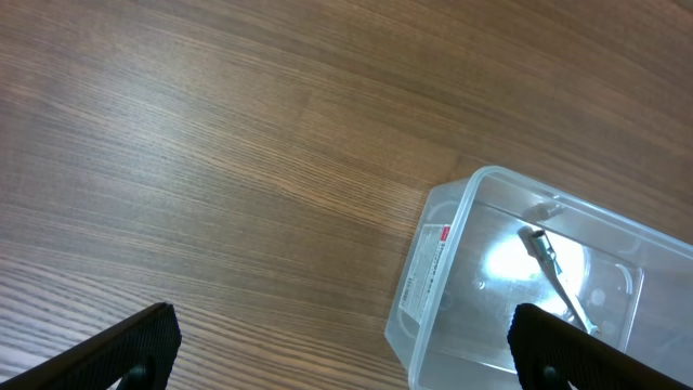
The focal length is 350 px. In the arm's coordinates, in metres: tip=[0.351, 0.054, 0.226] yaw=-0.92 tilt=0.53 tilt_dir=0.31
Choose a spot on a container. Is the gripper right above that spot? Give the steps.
Container: at (472, 275)
Spot straight below the gripper: (296, 242)
Error right in the image ≈ 0.183 m
Error up in the image ≈ -0.037 m
Image right, in the arm's axes = (cos(yaw), sin(yaw)) = (cos(-0.92), sin(-0.92)) = (0.606, -0.796)
Image up, in the arm's axes = (-sin(yaw), cos(yaw)) = (0.796, 0.606)
Move = error right · image right + error up · image up = 0.183 · (0.606, -0.796) + (-0.037) · (0.796, 0.606) = (0.081, -0.168) m
Goal = tip + move = (0.351, 0.054) + (0.081, -0.168) = (0.432, -0.114) m
Distance to move = √(0.081² + (-0.168)²) = 0.187 m
Lined up (within 0.02 m)? 0.187 ≥ 0.02, so no
